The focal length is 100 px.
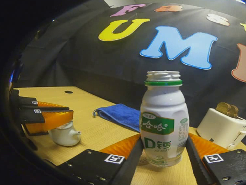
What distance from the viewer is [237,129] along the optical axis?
12.5 centimetres

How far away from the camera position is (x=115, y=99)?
59.7 cm

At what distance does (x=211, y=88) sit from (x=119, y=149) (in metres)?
0.494

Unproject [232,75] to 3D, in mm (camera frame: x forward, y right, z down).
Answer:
(257, 518, -124)

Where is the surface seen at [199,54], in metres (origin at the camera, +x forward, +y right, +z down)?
(0.340, 0.338, -0.227)

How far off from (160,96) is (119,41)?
585 millimetres

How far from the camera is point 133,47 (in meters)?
0.500

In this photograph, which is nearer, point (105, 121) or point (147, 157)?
point (147, 157)

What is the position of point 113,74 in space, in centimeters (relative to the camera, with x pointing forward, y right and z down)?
(58.0, -6.0, -12.0)

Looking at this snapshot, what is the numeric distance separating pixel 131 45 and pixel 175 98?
51.9 centimetres

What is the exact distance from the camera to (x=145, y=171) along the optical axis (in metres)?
0.141

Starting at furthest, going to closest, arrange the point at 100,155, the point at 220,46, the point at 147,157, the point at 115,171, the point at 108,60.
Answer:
the point at 108,60
the point at 220,46
the point at 147,157
the point at 100,155
the point at 115,171

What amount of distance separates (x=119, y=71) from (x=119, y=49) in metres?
0.158

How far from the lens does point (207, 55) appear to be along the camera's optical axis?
0.317m

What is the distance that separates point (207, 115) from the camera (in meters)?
0.299

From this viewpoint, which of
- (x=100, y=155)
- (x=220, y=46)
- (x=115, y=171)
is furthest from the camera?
(x=220, y=46)

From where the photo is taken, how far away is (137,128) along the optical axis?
328 mm

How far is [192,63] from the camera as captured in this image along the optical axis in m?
0.365

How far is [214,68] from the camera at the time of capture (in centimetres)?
31.3

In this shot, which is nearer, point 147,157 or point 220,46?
point 147,157

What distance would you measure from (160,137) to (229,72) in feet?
1.751

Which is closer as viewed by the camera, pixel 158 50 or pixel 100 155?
pixel 100 155

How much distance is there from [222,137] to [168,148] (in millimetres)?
280
